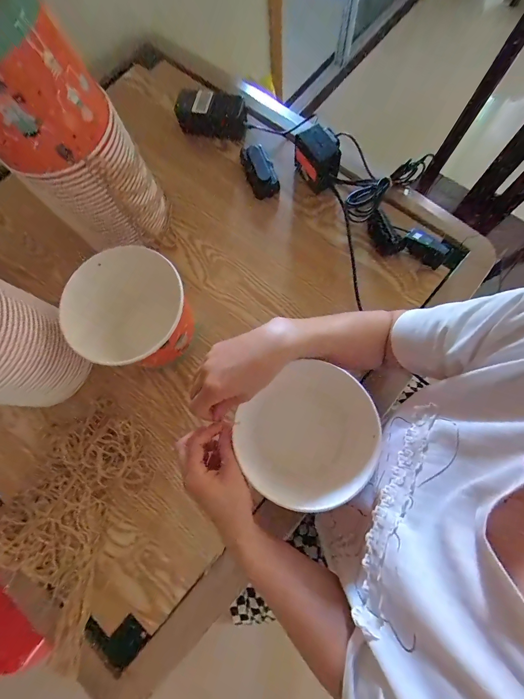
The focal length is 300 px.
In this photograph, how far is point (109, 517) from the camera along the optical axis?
447 millimetres

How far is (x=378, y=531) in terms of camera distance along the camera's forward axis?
0.996 feet

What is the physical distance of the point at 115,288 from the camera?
0.45 metres

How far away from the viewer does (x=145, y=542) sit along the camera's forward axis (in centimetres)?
44.5

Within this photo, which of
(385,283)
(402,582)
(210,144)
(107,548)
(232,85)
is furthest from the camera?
(232,85)

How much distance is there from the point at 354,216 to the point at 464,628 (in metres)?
0.54

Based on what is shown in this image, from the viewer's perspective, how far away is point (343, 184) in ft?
1.79

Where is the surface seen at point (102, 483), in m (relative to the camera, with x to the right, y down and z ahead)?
(-0.239, 0.201, 0.452)

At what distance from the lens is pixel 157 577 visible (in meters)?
0.43

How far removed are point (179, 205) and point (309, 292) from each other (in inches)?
12.13

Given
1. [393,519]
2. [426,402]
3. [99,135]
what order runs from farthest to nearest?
[99,135] > [426,402] > [393,519]

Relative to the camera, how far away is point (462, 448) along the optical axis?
0.900 feet

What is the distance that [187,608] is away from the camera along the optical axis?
1.404ft

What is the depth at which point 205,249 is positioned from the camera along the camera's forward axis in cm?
56.7

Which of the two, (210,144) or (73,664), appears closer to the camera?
(73,664)

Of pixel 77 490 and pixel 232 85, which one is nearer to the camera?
pixel 77 490

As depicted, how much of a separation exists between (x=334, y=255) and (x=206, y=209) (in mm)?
264

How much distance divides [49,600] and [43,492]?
0.14 metres

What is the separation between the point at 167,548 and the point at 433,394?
421mm

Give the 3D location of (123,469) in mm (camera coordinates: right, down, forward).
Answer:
(-211, 182, 459)

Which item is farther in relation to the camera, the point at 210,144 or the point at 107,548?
the point at 210,144

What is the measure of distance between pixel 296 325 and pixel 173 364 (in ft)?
0.85

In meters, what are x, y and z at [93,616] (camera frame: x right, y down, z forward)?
(-0.236, 0.373, 0.422)
